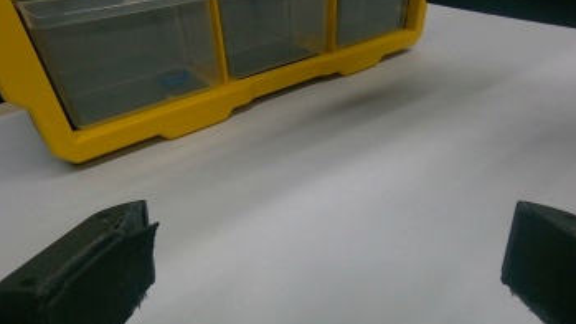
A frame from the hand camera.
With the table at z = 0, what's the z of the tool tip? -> 6.9 cm
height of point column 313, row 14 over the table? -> 6.1 cm
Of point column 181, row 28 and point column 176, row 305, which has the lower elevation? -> point column 176, row 305
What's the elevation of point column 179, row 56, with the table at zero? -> 5.6 cm
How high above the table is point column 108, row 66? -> 6.1 cm
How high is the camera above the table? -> 14.8 cm
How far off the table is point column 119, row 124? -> 2.4 cm
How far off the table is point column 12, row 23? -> 9.8 cm
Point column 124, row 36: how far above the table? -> 7.7 cm
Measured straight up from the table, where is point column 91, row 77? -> 5.7 cm
